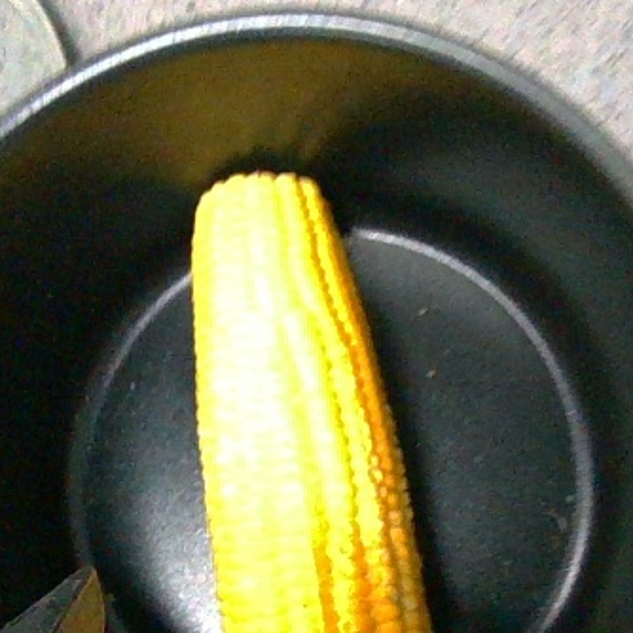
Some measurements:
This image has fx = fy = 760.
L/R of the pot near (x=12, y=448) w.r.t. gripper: left
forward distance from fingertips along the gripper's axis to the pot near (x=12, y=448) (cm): 9.5
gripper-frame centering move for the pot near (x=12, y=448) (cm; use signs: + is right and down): -9.5, 3.8
